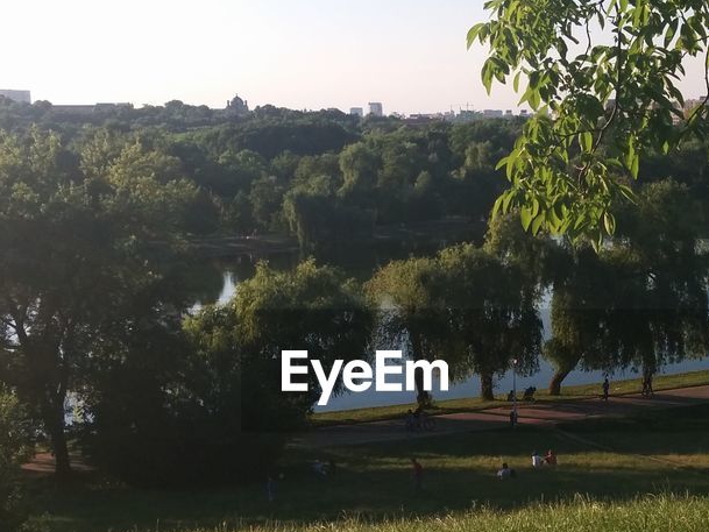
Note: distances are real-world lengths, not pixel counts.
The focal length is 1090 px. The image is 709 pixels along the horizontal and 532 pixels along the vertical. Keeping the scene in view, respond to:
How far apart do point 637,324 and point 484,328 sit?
17.2 feet

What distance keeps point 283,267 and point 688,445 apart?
133 ft

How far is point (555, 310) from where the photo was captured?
3708 cm

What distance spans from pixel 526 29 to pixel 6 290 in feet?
87.2

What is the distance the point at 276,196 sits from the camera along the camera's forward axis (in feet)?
259

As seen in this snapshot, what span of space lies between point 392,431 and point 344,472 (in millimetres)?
5649

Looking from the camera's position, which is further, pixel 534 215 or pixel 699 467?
pixel 699 467

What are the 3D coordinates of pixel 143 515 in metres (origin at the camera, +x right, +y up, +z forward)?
(-4.65, -5.53, 24.41)

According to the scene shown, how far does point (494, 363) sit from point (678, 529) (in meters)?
31.6

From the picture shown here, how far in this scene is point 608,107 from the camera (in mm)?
5731

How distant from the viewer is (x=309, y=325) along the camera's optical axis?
35.5m

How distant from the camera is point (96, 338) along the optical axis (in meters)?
30.3

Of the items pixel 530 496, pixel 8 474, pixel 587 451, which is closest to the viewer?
pixel 8 474

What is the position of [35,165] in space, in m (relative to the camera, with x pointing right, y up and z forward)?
(-8.84, 2.72, 32.05)

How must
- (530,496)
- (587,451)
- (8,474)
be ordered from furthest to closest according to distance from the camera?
(587,451)
(530,496)
(8,474)

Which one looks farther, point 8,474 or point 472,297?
point 472,297

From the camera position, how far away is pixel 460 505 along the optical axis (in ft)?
70.1

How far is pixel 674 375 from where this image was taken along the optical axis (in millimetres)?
41313

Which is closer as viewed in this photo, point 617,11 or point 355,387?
point 617,11

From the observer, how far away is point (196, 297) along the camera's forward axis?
33.2 metres

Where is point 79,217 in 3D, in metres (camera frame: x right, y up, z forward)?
(-7.29, 1.25, 30.44)

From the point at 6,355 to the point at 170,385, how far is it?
4.34 m

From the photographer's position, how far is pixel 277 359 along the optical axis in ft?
114
